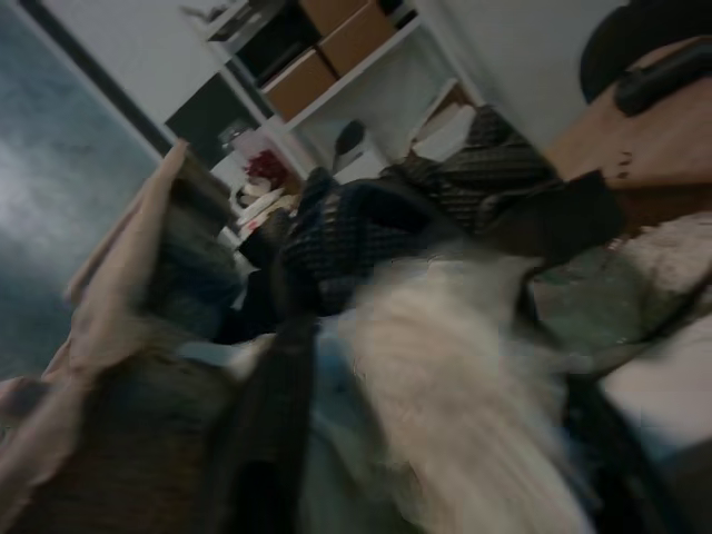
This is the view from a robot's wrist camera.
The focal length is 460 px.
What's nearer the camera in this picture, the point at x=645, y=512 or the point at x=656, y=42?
the point at x=645, y=512
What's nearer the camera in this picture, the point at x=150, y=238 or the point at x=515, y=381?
the point at x=515, y=381
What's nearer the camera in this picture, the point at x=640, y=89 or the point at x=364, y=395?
the point at x=364, y=395
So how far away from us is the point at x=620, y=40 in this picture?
around 87.7 cm
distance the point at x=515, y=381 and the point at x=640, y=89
around 68.4 cm
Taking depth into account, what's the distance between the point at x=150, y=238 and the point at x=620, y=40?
around 103.4 cm
